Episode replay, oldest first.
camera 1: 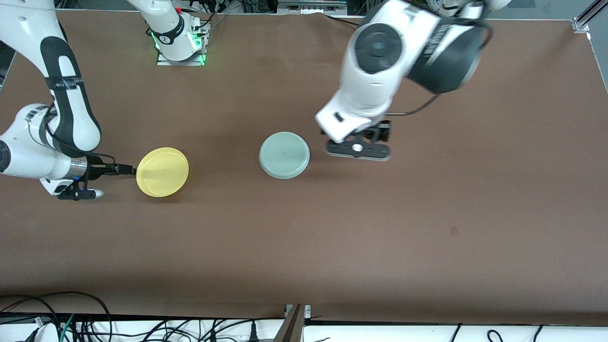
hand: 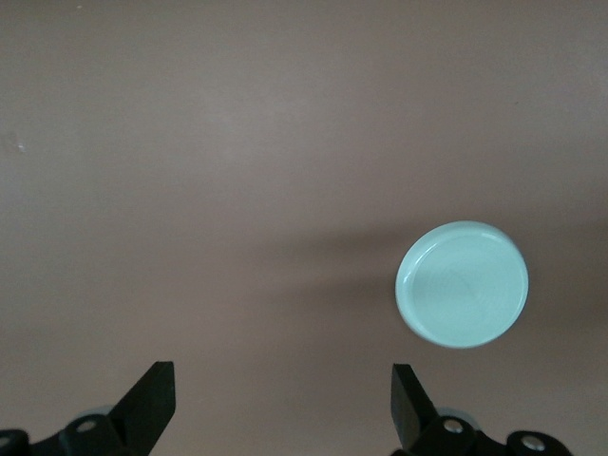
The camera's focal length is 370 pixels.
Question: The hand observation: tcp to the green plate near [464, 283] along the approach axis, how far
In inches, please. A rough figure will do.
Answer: 13 inches

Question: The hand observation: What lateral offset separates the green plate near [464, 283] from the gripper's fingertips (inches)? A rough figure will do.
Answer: 9 inches right

